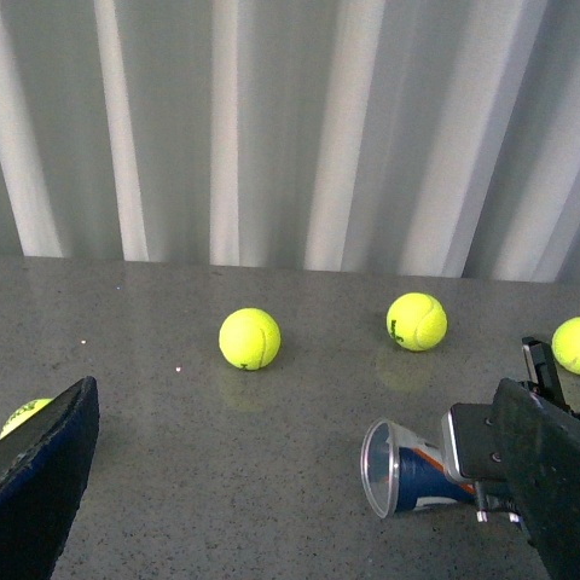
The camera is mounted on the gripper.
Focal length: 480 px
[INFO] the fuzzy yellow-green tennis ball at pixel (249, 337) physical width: 0.065 m
